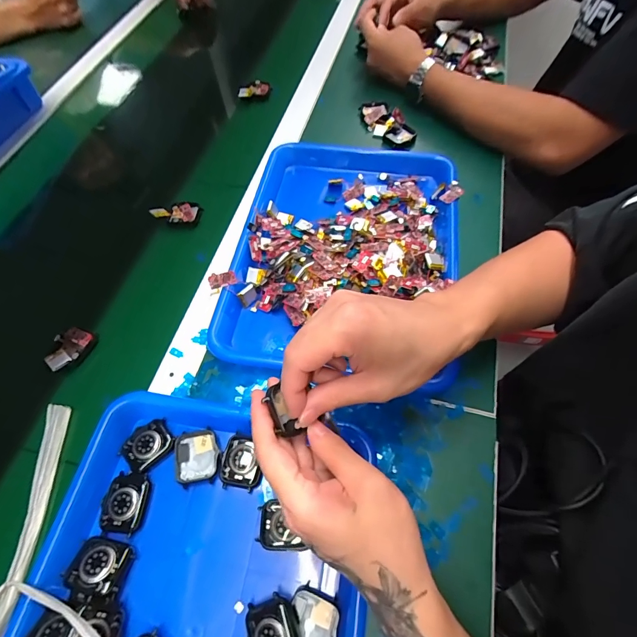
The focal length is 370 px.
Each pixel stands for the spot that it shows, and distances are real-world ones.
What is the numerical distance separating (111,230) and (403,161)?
3.306 ft

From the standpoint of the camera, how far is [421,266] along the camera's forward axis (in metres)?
0.421

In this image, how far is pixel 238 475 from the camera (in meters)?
0.322

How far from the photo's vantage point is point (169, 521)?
315 millimetres

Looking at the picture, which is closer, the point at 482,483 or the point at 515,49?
the point at 482,483

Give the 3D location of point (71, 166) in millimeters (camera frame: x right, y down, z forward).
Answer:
(-712, -438, 1066)

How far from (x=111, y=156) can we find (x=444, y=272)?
1.139 metres

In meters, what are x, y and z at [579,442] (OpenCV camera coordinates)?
(0.244, 0.116, 0.346)

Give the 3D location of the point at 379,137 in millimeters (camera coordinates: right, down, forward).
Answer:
(92, -270, 553)

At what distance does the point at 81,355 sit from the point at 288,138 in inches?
56.18

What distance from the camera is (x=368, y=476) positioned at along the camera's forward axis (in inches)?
9.11

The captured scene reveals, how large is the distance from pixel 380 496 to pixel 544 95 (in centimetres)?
51.2

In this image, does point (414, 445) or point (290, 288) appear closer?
point (414, 445)

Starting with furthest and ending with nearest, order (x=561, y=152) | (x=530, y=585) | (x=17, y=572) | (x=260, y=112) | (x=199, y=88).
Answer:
(x=199, y=88) → (x=260, y=112) → (x=561, y=152) → (x=530, y=585) → (x=17, y=572)

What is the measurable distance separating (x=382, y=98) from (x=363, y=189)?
0.657ft

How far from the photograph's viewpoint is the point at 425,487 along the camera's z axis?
1.082 ft

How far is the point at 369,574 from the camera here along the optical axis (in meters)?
0.210

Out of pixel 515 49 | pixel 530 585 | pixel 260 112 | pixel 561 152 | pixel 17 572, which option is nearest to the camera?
pixel 17 572

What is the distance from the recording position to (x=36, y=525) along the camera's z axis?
1.045 ft

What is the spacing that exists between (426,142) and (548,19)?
1.319 ft

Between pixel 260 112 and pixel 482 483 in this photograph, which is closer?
pixel 482 483

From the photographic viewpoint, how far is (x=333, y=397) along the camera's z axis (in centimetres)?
24.8

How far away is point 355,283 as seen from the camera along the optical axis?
0.384 meters
